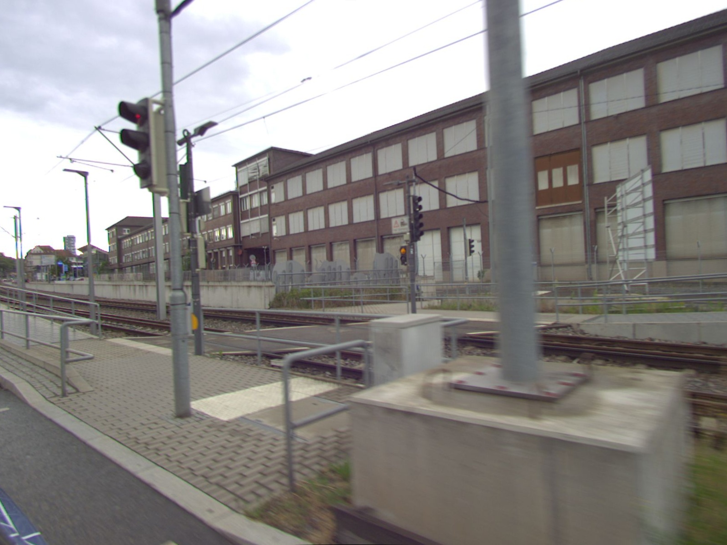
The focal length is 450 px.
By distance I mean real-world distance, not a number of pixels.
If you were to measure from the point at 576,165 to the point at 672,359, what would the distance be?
2880 centimetres

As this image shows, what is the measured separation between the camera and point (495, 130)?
255cm

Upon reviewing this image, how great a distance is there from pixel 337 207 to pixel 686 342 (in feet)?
143

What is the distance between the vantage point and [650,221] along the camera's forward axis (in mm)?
14879

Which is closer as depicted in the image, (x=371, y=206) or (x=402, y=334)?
(x=402, y=334)

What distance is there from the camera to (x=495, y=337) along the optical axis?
1017 centimetres

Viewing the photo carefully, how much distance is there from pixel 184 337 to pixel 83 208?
477 centimetres

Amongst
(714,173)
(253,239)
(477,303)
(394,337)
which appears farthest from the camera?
(253,239)

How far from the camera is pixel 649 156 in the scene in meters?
30.0

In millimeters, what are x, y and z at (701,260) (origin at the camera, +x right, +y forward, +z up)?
(20990, 28633, 697)

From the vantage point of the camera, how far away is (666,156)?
96.7 feet

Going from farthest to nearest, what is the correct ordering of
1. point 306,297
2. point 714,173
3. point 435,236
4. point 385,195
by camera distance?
point 385,195 → point 435,236 → point 714,173 → point 306,297

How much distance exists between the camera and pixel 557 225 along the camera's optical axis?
34450 millimetres

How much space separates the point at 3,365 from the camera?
7174 millimetres

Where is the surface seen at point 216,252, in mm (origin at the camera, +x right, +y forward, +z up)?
(-24671, 75714, 3308)

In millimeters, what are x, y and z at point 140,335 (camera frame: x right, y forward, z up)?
(-6517, 13064, -1786)

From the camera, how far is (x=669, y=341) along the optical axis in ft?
29.2

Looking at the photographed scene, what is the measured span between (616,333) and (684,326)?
133 cm

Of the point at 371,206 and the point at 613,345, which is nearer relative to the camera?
the point at 613,345

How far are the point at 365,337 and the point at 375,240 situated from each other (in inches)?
1472

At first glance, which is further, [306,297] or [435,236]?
[435,236]

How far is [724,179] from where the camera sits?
27485 mm

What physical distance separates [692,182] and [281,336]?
29110mm
